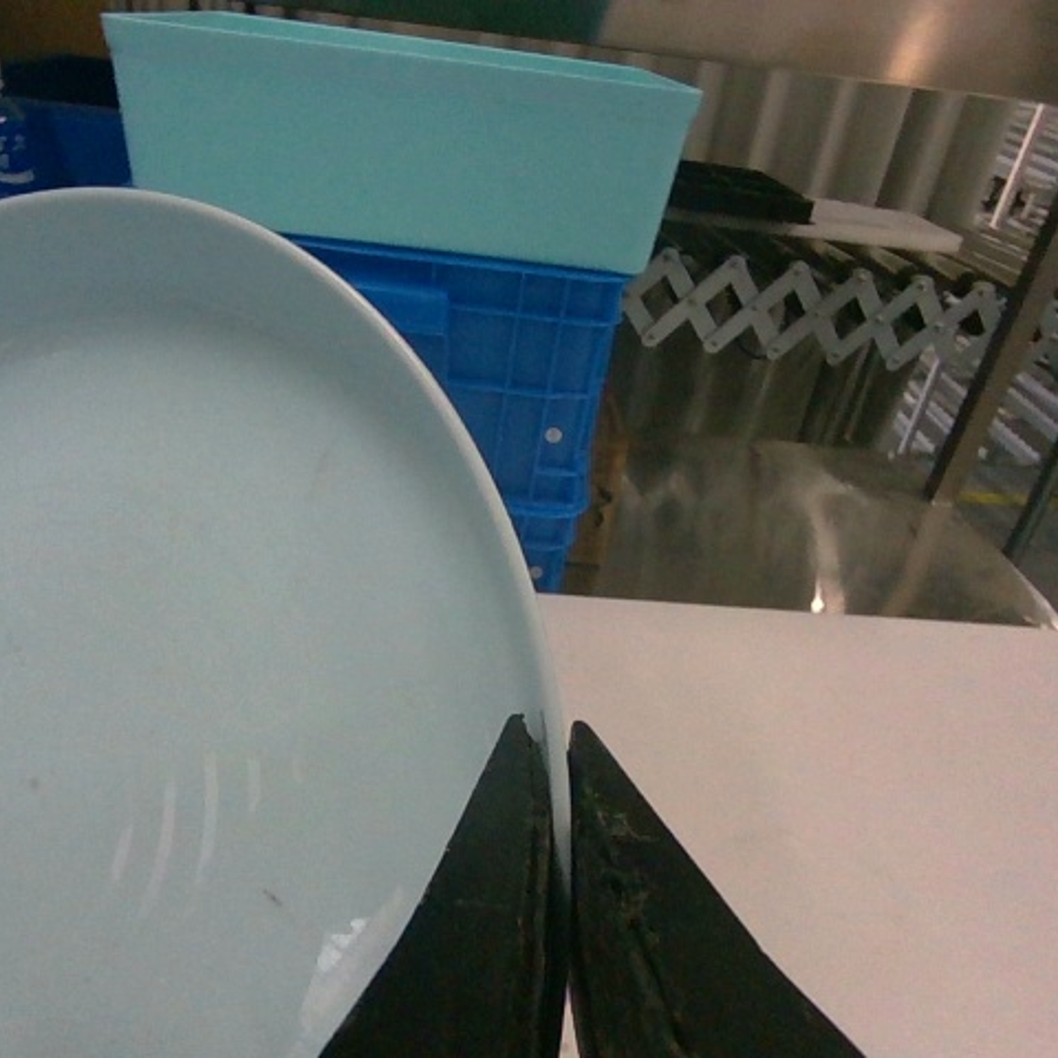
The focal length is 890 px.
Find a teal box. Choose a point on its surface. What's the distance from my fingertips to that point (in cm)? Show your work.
Where the fingertips would meet: pixel (541, 748), depth ≈ 10.1 cm
Teal box: pixel (305, 126), depth ≈ 48.0 cm
Forward = object depth − fingertip depth = 48.0 − 10.1 = 37.9 cm
Right of the fingertips ≈ -9.5 cm
Down from the fingertips ≈ -25.3 cm
Total distance = √(forward² + right² + down²) = √(37.9² + (-9.5)² + (-25.3)²) = 46.5 cm
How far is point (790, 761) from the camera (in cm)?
50.2
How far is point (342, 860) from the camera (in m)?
0.114
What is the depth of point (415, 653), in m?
0.115
